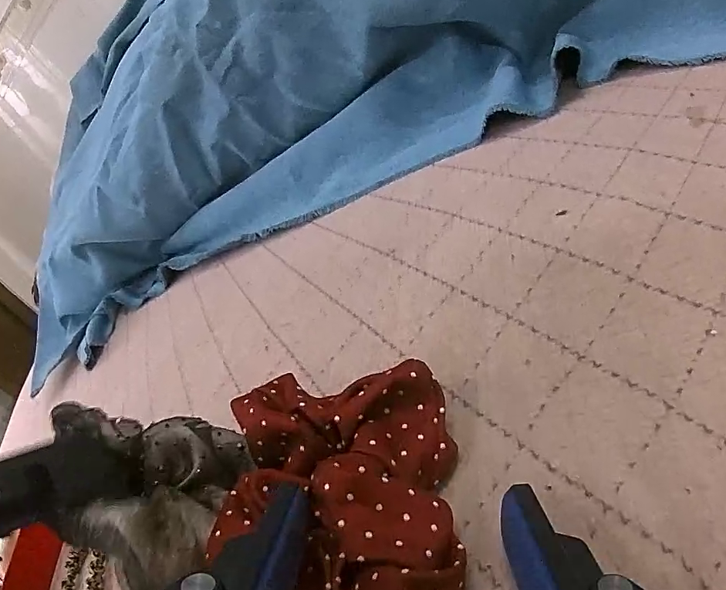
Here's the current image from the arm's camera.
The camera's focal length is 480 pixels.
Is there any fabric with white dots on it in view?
Yes, there is a dark red fabric item with white dots.
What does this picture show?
It shows a gripper over a pale quilted surface with a dotted red fabric item, some dark see-through fabric and a large blue cloth.
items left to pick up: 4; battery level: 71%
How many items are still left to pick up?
There are 4 items left to pick up.
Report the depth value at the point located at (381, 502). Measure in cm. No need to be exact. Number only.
11
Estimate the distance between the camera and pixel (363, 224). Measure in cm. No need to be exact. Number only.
28
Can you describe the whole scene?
A pale pinkish surface with stitched diamond lines, like a mattress, fills most of the view, and a rumpled blue cloth lies across the top. Near the bottom, a bunched dark red fabric item with white dots sits between the gripper's two fingers, next to a dark sheer piece of fabric. A shiny white surface shows at the upper left.
